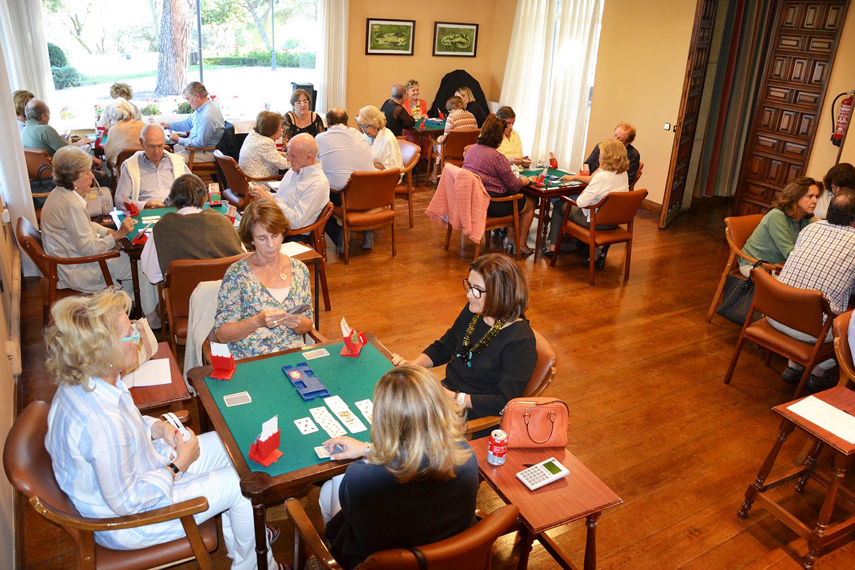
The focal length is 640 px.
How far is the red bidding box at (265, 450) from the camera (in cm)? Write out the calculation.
Opposite edges: (248, 457), (278, 429)
Physical size: about 14.1 cm
Size in pixels = sqrt((278 - 248)^2 + (457 - 429)^2) = 41 px
Distance from the camera = focal length * physical size / size in pixels = 640 * 14.1 / 41 = 220.1 cm
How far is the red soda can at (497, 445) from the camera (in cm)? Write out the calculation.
Opposite edges: (499, 429), (496, 465)
Physical size: about 13.9 cm
Size in pixels = sqrt((499 - 496)^2 + (465 - 429)^2) = 36 px
Distance from the camera = focal length * physical size / size in pixels = 640 * 13.9 / 36 = 247.1 cm
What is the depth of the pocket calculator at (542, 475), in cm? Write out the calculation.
Opposite edges: (522, 483), (563, 464)
Physical size: about 16.6 cm
Size in pixels = sqrt((563 - 522)^2 + (483 - 464)^2) = 45 px
Distance from the camera = focal length * physical size / size in pixels = 640 * 16.6 / 45 = 236.1 cm
